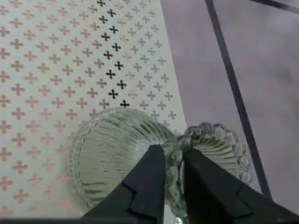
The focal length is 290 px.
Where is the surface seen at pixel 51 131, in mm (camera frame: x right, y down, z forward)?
(-59, 12, 173)

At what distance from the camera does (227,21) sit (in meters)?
2.06

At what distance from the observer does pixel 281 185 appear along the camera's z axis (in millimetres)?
1762

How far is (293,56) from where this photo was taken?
2368 millimetres

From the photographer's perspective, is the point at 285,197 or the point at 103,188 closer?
the point at 103,188

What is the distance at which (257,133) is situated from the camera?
5.944ft

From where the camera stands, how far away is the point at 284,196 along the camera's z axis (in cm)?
173.8

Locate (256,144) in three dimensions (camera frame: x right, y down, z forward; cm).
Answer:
(65.8, 20.4, 176.7)

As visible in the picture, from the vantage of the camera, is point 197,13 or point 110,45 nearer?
point 110,45

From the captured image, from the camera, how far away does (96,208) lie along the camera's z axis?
0.06m

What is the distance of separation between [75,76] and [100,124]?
4.1cm

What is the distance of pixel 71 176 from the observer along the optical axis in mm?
170

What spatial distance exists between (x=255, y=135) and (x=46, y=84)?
1.77 metres

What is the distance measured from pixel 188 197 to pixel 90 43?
0.487 feet

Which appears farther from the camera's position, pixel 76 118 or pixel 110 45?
pixel 110 45

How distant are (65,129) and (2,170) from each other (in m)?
0.04

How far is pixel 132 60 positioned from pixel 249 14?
7.523 ft

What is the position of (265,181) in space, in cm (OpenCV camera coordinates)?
(69.3, 41.2, 170.3)

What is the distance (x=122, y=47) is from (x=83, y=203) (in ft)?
0.39

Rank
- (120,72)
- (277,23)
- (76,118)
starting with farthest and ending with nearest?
(277,23)
(120,72)
(76,118)

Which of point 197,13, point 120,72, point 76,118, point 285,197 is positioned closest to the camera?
point 76,118

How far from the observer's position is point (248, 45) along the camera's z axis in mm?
2088

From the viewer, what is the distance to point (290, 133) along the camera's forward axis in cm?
198.4
